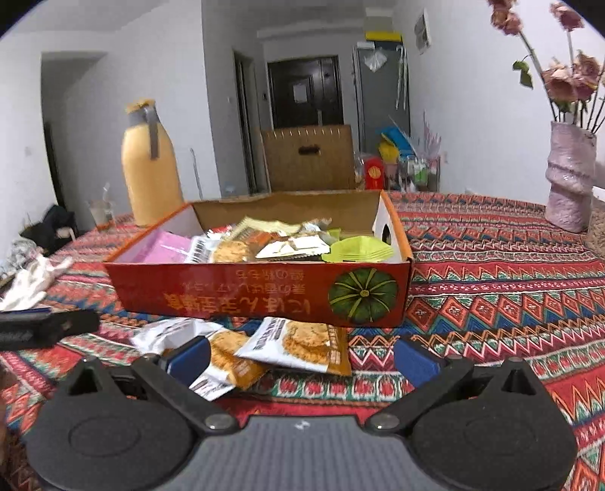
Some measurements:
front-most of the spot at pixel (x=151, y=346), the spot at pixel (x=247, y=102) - the spot at pixel (x=151, y=346)
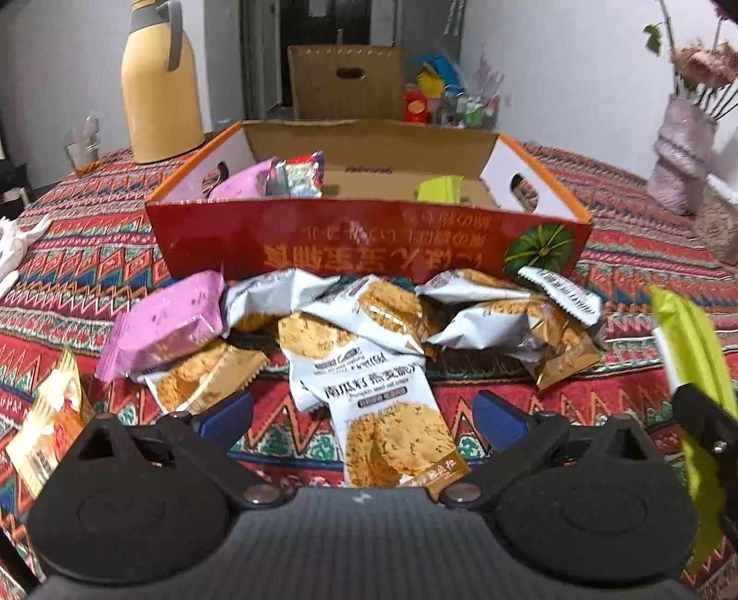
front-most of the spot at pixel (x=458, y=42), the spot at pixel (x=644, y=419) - the spot at pixel (x=644, y=419)
